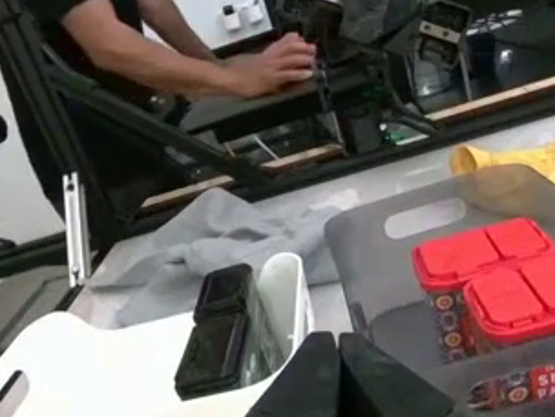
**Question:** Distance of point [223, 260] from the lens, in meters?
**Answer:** Estimated at 0.518 meters.

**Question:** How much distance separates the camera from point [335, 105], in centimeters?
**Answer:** 73.3 centimeters, roughly.

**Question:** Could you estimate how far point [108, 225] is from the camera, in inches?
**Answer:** Point [108, 225] sits about 31.1 inches away.

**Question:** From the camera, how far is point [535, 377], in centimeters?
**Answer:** Roughly 24.0 centimeters.

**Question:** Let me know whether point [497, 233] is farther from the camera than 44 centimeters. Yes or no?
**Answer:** No

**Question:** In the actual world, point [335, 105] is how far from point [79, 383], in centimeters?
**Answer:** Estimated: 45.6 centimeters.

